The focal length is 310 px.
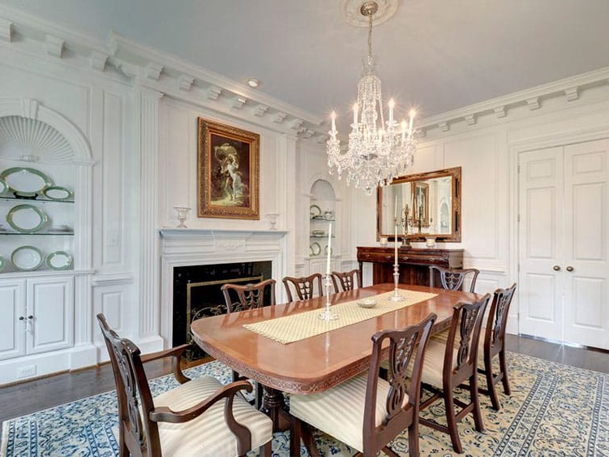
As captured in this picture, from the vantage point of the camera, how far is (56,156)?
9.57ft

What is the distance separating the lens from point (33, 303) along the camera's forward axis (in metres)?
2.64

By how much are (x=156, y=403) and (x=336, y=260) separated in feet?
14.2

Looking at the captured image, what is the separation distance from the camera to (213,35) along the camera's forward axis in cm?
270

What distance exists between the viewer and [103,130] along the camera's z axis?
9.96 feet

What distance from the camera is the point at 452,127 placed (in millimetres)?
4620

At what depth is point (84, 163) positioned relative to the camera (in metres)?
2.90

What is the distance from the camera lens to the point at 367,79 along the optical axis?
2625mm

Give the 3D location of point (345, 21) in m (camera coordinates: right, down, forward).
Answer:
(0.33, -1.69, 2.52)

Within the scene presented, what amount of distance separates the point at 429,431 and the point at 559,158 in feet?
11.9

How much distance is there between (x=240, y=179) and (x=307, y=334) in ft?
8.91

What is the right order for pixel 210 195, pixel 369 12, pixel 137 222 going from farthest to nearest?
pixel 210 195
pixel 137 222
pixel 369 12

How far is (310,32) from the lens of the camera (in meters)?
2.66

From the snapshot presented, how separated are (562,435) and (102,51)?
15.4 feet

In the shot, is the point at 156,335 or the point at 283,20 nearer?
the point at 283,20

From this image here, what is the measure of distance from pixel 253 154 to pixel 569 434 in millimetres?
3950

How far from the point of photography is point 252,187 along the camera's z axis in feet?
13.5

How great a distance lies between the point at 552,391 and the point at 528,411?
505 mm

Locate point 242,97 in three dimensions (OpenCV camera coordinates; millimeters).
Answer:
(-754, -1597, 3715)

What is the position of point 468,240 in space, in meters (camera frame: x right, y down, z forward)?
(2.34, 0.17, 4.46)

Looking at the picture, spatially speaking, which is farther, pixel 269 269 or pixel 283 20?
pixel 269 269

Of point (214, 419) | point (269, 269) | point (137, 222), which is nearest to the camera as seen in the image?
point (214, 419)

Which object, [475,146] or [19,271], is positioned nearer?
[19,271]
